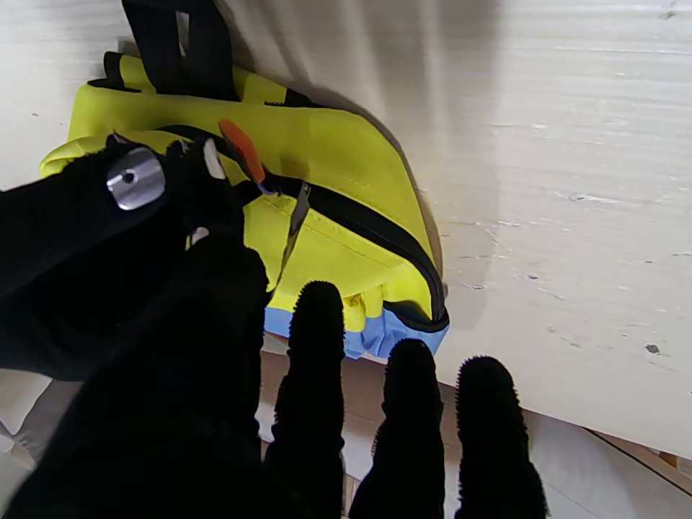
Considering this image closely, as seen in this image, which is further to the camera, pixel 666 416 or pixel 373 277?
pixel 666 416

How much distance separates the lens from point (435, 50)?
0.173 m

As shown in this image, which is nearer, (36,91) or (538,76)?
(538,76)

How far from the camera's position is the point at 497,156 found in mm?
210

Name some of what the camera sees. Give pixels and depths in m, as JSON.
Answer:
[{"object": "metal slider", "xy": [298, 212], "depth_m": 0.192}]

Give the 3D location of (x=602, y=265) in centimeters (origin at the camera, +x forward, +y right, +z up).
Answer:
(25.5, 15.6, -0.4)

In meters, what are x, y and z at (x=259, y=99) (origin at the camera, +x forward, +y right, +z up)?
(0.209, -0.047, 0.085)

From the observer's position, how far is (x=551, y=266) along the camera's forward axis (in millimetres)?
274

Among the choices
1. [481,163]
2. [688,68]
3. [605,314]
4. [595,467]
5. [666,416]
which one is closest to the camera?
[688,68]

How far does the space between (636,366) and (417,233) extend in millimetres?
254

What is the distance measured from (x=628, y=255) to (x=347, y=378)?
0.496 metres

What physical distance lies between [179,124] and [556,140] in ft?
0.621

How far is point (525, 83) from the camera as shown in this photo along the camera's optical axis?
0.173 metres

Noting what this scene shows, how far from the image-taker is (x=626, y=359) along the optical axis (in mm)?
345

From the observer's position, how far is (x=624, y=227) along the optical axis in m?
0.222

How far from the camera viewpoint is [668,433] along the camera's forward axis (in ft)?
1.480

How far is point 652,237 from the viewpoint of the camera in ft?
0.727

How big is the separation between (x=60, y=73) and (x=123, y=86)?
0.300 ft
